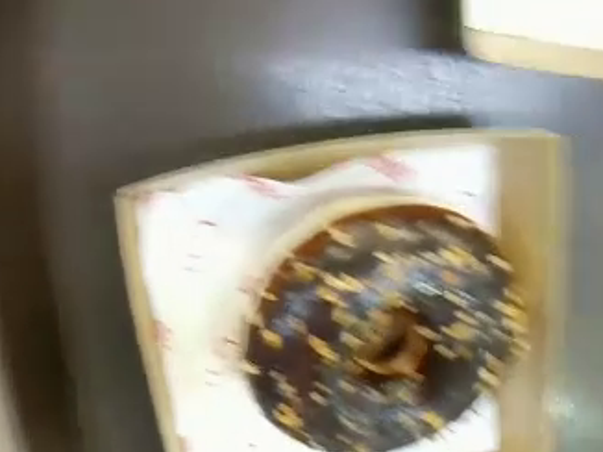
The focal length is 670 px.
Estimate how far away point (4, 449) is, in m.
0.230
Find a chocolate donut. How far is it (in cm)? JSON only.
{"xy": [389, 319], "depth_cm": 20.3}
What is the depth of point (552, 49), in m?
0.197
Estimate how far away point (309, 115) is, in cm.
20.9
